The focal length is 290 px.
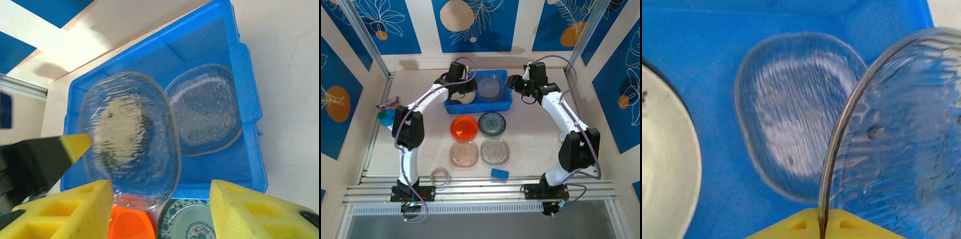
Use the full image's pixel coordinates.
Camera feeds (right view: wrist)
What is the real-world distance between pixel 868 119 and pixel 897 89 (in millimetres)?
20

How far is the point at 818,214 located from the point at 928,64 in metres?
0.089

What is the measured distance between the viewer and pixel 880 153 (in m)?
0.128

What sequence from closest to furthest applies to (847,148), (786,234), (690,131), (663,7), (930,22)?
(786,234)
(847,148)
(690,131)
(663,7)
(930,22)

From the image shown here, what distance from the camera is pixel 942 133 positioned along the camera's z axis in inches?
5.84

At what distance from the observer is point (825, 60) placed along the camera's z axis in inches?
10.78

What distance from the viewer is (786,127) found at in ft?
0.816

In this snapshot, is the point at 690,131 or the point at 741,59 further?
the point at 741,59

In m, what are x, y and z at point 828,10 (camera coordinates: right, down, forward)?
(0.027, -0.108, 0.286)

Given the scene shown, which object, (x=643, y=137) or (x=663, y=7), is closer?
(x=643, y=137)

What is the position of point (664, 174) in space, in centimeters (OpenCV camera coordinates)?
(-9.0, 3.6, 19.8)

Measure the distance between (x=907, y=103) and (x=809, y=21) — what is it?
0.185 metres

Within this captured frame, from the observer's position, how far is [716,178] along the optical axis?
223 mm

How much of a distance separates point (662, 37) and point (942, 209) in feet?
0.719

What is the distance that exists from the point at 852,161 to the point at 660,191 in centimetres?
13.9

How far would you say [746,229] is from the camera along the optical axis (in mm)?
227

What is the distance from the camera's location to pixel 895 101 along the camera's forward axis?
129 millimetres

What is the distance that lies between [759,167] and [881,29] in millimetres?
176

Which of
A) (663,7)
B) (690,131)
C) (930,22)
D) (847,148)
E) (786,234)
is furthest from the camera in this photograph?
(930,22)

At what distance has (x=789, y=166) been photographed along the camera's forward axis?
0.242 m

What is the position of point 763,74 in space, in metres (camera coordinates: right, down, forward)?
(-0.030, -0.037, 0.240)

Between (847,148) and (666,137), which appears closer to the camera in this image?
(847,148)

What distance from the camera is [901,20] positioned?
26.0 centimetres
